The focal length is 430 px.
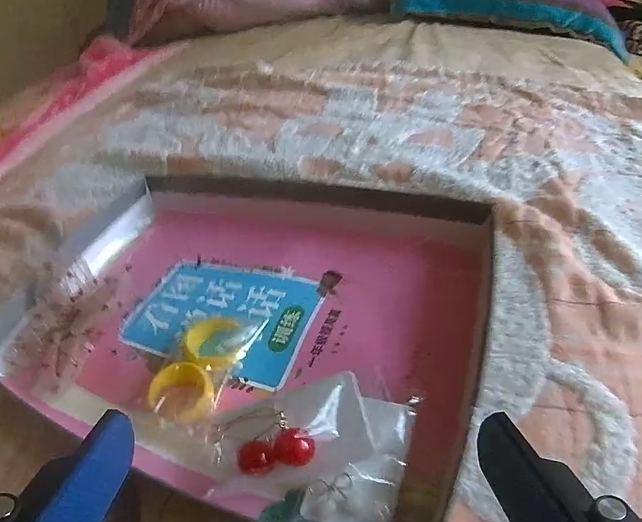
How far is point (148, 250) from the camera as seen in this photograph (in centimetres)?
33.9

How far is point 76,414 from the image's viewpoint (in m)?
0.218

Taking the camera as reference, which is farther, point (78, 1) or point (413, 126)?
point (78, 1)

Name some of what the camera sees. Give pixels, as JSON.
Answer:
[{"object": "shallow box", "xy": [481, 328]}, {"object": "clear bag", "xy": [275, 448]}]

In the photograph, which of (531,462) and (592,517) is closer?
(592,517)

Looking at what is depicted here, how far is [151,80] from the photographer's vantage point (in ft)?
2.800

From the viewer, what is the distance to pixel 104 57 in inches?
41.74

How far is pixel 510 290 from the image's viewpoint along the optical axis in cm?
26.0

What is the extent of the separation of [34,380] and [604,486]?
343 millimetres

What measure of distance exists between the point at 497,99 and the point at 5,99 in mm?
2618

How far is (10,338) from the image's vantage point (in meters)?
0.248

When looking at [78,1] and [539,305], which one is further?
[78,1]

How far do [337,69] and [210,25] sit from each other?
758 mm

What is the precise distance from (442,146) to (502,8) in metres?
0.758

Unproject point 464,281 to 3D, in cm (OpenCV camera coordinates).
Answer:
(9.3, 1.2, 26.9)

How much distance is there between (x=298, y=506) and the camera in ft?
0.545

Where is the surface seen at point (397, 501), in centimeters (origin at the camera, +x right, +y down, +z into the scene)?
(3.4, 10.4, 16.5)

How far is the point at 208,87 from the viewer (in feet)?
2.115
